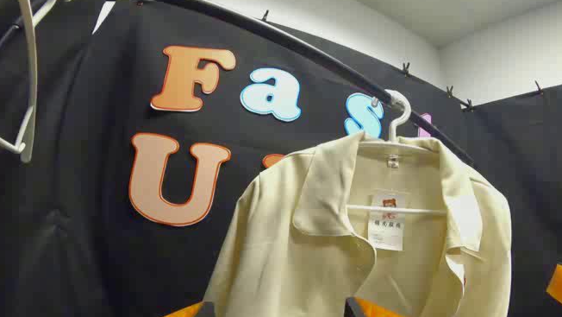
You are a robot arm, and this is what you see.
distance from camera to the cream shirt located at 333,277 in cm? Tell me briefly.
Roughly 32 cm.
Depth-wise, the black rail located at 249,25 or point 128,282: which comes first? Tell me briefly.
Going with the black rail located at 249,25.
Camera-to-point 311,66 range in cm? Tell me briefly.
Its depth is about 105 cm.
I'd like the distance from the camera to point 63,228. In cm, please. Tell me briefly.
Somewhere near 65 cm.
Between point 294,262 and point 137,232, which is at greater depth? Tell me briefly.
It's point 137,232.
